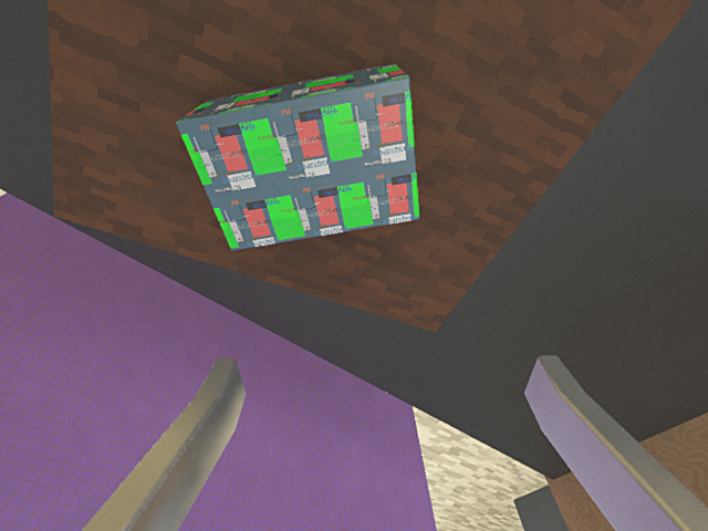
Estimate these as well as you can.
Need depth of the box at column 308, row 157 from the camera. Give it in meters. Answer in a sentence. Answer: The estimated depth of the box at column 308, row 157 from the camera is 0.235 m.
Between point column 439, row 190 and the box at column 308, row 157, how far is it? Give it in meters. Answer in a sentence. Answer: The box at column 308, row 157 and point column 439, row 190 sit about 0.143 m from each other.
what depth is point column 269, row 439 at
Give it in meters. Answer in a sentence. Answer: The depth of point column 269, row 439 is 0.678 m.
What's the depth of point column 464, row 143 in this frame? Give it in meters. Answer in a sentence. Answer: The estimated depth of point column 464, row 143 from the camera is 0.304 m.
Is the camera closer to point column 496, row 511 than to point column 439, row 190? True or false? Answer: False.
distance from camera to point column 639, row 82? Give it in meters. Answer in a sentence. Answer: Point column 639, row 82 sits 0.283 m from the camera.
Compute the depth of point column 428, row 260 in camera coordinates. Give it in meters. Answer in a sentence. Answer: From the viewpoint of this photo, point column 428, row 260 is 0.372 m away.
